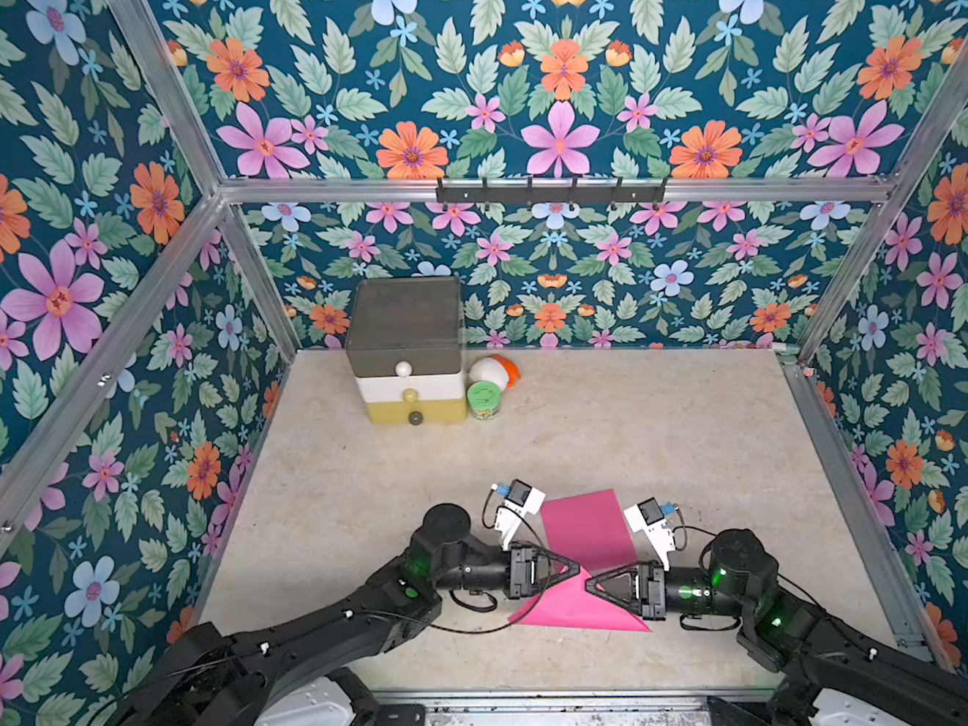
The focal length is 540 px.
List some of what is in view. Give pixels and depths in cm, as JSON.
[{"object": "small drawer cabinet", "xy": [403, 347], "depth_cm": 94.9}, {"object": "orange white plush toy", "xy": [499, 369], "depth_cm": 111.8}, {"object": "green lidded can", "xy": [486, 397], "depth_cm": 107.6}]
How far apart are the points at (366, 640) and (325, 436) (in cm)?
59.6
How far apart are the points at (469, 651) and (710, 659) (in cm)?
37.0
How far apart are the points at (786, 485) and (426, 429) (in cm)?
70.6
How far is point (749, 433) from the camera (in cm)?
108.5
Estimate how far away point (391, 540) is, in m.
0.939
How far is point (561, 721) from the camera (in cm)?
76.6
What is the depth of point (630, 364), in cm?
120.3
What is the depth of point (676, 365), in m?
1.210
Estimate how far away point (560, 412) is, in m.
1.118
